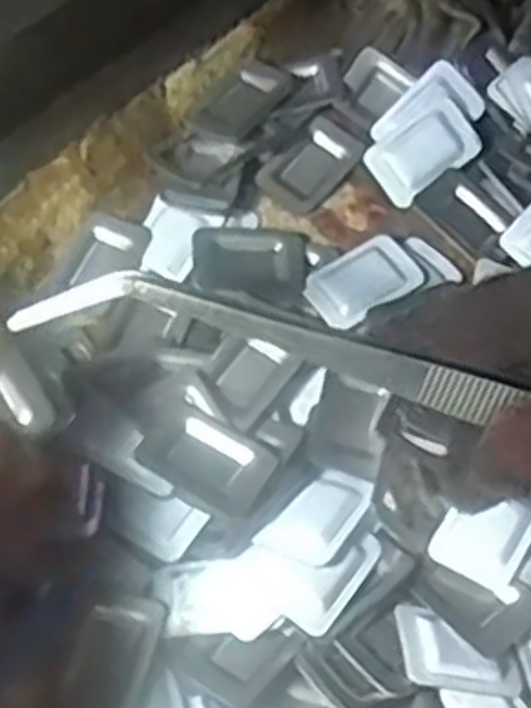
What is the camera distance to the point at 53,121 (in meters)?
0.369

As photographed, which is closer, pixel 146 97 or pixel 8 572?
pixel 8 572

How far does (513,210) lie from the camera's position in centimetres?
38.6

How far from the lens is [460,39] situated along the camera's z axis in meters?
0.396

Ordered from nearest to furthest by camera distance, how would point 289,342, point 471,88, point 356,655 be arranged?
point 289,342 → point 356,655 → point 471,88

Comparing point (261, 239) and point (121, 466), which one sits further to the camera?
point (261, 239)

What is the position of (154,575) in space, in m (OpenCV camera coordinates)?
(-0.034, 0.068, 0.307)

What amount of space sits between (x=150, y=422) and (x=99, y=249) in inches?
3.18

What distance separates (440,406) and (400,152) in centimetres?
14.7

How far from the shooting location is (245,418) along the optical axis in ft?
1.074

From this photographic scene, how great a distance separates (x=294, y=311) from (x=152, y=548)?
0.100m

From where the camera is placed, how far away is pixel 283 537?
30.1 centimetres

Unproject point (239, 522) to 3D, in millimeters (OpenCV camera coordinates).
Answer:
(-8, 52, 307)

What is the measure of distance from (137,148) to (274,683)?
0.199m

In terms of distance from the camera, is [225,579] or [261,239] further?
[261,239]

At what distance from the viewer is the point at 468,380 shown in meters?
0.266

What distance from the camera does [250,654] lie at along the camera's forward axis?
0.292 metres

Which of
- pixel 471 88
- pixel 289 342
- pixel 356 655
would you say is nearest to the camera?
pixel 289 342

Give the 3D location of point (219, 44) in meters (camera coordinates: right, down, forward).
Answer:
(-0.018, -0.118, 0.395)

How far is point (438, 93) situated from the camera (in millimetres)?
388

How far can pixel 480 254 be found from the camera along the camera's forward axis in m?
0.374

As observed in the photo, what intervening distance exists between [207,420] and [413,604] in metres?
0.086

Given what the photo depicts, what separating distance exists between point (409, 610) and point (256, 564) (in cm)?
4.9
